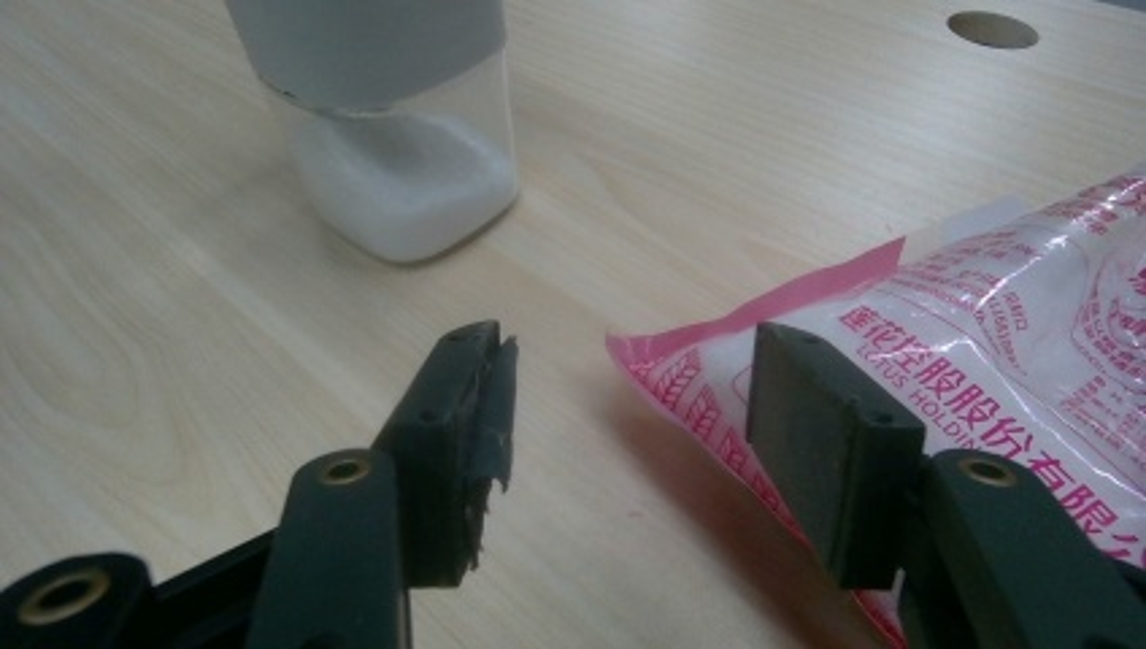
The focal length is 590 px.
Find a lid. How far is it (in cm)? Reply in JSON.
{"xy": [352, 55], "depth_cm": 15.8}
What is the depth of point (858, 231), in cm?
23.6
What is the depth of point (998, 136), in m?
0.279
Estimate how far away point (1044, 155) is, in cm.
26.9
